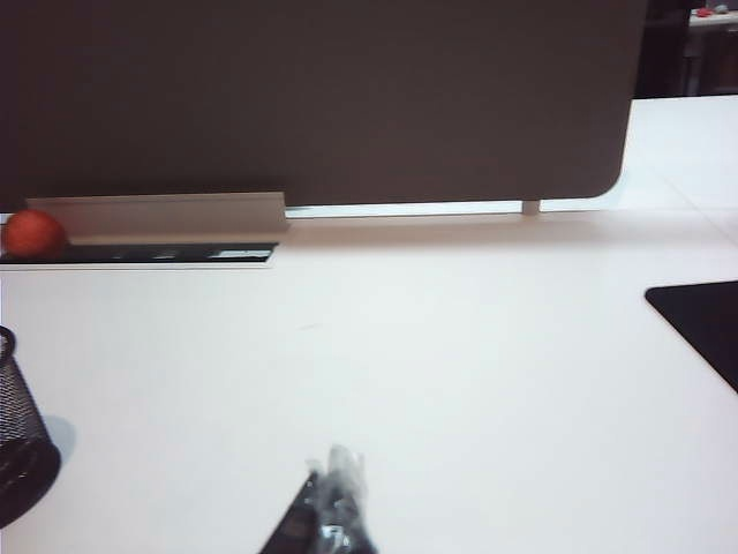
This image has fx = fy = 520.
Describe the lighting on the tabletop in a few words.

Very bright, nearly overexposed

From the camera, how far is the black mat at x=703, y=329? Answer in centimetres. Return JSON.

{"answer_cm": 43.4}

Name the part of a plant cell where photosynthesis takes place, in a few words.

The chloroplast

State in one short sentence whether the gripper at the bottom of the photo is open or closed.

The gripper looks closed, with its tips together.

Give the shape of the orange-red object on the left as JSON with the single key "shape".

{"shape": "round"}

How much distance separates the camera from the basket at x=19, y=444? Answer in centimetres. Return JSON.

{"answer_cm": 33.3}

